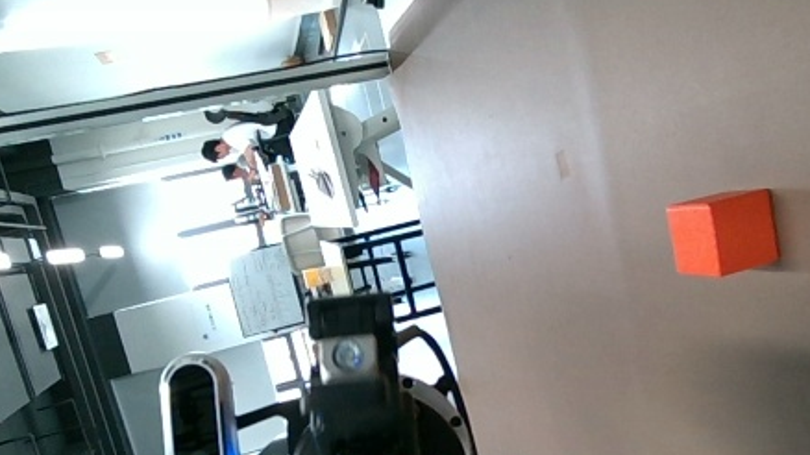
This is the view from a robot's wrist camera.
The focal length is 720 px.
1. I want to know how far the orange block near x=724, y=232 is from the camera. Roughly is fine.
Approximately 46 cm.
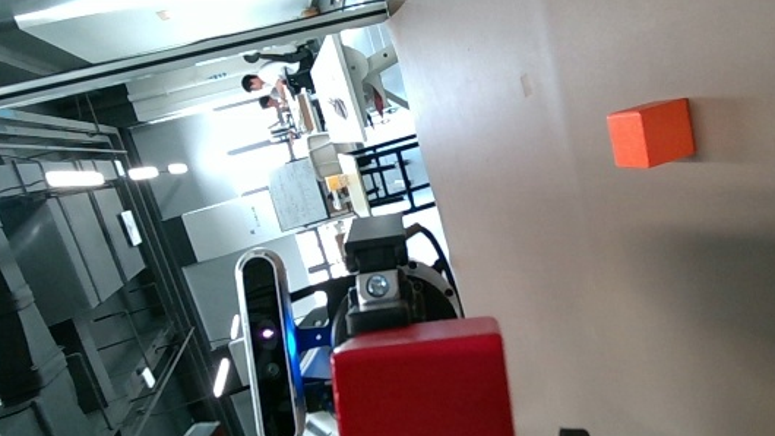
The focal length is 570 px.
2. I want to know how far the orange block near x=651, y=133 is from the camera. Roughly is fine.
Approximately 47 cm.
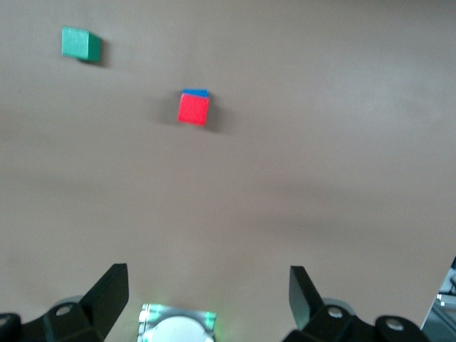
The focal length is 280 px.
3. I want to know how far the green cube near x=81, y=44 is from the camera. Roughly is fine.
Approximately 51 cm.
